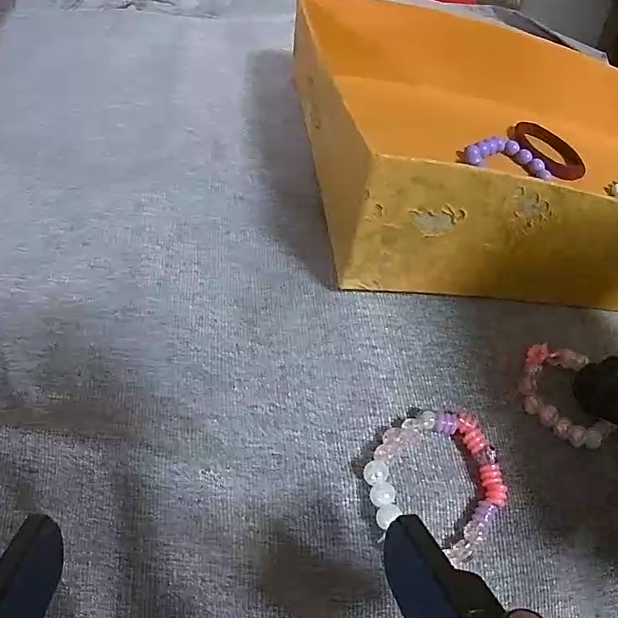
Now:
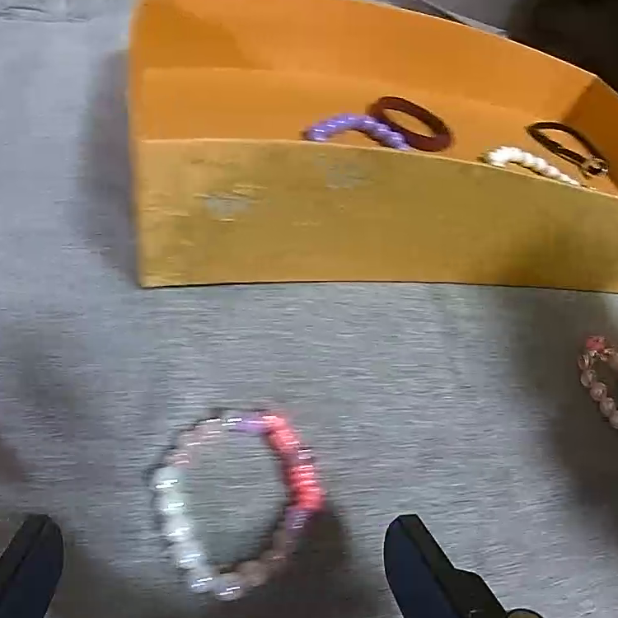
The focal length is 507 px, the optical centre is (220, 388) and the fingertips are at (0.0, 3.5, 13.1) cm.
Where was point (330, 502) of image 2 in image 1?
[510, 499]
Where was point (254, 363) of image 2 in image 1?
[442, 369]
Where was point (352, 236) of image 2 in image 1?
[526, 260]
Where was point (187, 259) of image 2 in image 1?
[383, 267]
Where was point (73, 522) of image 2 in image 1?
[282, 510]
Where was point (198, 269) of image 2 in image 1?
[390, 277]
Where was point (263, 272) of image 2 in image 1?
[444, 285]
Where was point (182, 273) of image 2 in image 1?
[376, 279]
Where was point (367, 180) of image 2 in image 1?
[544, 210]
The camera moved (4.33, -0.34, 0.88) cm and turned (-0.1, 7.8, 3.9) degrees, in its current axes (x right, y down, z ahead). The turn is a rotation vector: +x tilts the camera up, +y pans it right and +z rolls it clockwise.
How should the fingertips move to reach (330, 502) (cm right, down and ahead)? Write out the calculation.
Match in image 1: (510, 499)
Lens distortion: too large to triangulate
Estimated depth ~ 14.6 cm
Right of the camera ~ 3.3 cm
Down from the camera ~ 3.4 cm
Offset = (right, down, depth) - fingertips = (3.3, 3.4, 14.6) - (0.0, 3.5, 13.1) = (3.3, -0.1, 1.5) cm
If I closed now, would that point be between the fingertips? maybe
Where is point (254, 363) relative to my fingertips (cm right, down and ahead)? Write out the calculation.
Match in image 1: (442, 369)
Lens distortion: too large to triangulate
Estimated depth ~ 17.0 cm
Right of the camera = (x - centre x) * depth / focal length = (254 - 220) * 17.0 / 507 = 1.1 cm
Down from the camera = (y - centre y) * depth / focal length = (363 - 388) * 17.0 / 507 = -0.8 cm
Offset = (right, down, depth) - fingertips = (1.1, -0.8, 17.0) - (0.0, 3.5, 13.1) = (1.1, -4.3, 3.9) cm
If I closed now, would that point be between the fingertips? no
